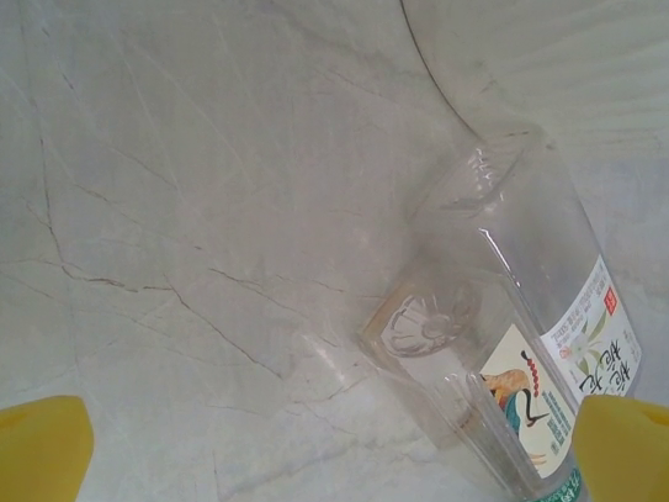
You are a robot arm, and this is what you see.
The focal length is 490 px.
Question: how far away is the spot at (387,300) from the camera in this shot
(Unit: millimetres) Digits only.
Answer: 226

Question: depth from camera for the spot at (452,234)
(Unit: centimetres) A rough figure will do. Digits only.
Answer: 22

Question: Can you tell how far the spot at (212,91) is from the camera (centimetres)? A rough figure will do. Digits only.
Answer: 18

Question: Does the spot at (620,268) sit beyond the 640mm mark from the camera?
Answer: Nope.

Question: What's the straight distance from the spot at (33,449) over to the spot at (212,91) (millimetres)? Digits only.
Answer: 135

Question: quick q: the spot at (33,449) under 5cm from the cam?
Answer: Nope.

